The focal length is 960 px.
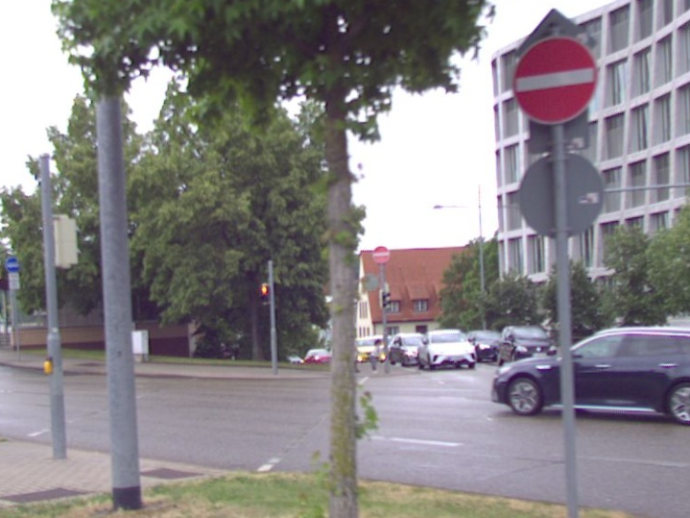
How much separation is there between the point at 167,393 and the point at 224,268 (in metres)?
12.0

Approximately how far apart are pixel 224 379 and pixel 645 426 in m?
17.2

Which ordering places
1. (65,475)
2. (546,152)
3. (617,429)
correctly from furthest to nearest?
1. (546,152)
2. (617,429)
3. (65,475)

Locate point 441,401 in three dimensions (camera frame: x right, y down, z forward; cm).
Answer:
(197, 287, 1989)

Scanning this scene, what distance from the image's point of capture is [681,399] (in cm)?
1478

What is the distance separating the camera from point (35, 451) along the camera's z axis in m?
12.1

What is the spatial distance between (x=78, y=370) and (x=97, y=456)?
2268 cm

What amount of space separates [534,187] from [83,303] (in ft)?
147

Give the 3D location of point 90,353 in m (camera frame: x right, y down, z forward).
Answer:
(-11.02, 3.94, 40.41)

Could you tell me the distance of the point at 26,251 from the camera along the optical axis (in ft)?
120

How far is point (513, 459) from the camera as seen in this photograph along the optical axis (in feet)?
36.2

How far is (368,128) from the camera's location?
221 inches

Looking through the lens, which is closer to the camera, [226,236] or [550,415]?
[550,415]

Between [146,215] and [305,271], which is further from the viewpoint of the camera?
[305,271]

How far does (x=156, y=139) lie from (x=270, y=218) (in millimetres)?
6271

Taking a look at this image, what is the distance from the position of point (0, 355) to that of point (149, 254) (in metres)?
10.9

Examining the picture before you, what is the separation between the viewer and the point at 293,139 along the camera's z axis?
3614 centimetres

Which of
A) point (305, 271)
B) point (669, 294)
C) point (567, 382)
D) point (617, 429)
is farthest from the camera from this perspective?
point (669, 294)

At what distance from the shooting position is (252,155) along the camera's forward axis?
3564cm

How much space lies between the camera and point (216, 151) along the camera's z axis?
3412cm

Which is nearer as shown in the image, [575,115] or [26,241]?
[575,115]

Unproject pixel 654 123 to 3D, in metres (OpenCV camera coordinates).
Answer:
(19.76, -8.38, 64.08)

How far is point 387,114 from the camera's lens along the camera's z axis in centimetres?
573
